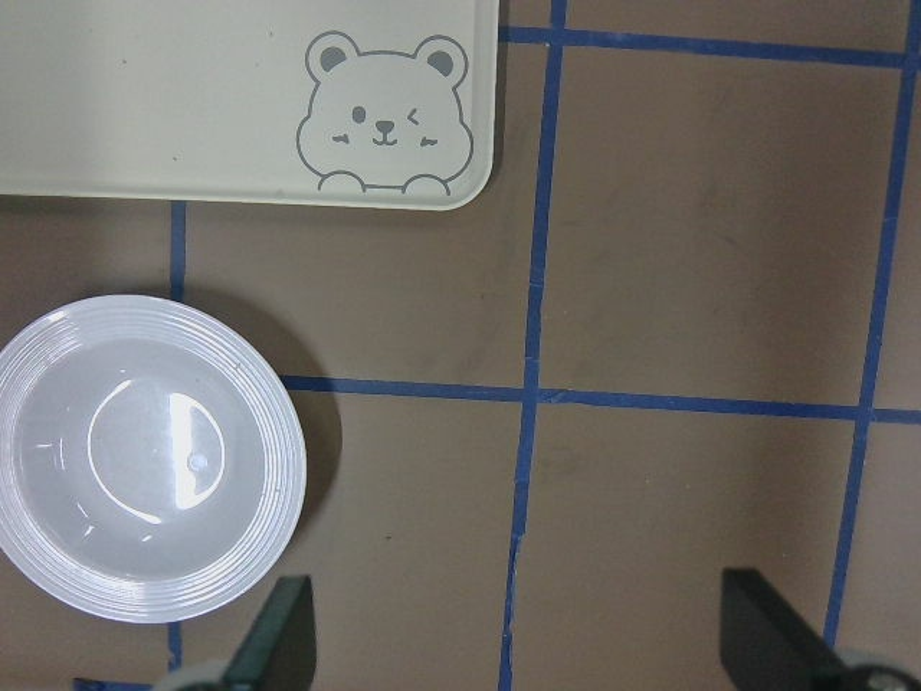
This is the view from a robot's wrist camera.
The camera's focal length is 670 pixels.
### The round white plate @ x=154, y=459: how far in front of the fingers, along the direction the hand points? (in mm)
302 millimeters ahead.

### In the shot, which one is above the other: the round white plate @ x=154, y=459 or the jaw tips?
In the shot, the round white plate @ x=154, y=459 is above the jaw tips.

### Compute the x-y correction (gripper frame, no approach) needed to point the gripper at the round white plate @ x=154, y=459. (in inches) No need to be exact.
Move 9 inches left and 2 inches down.

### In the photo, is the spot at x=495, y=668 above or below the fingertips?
The spot at x=495, y=668 appears below the fingertips in the photo.

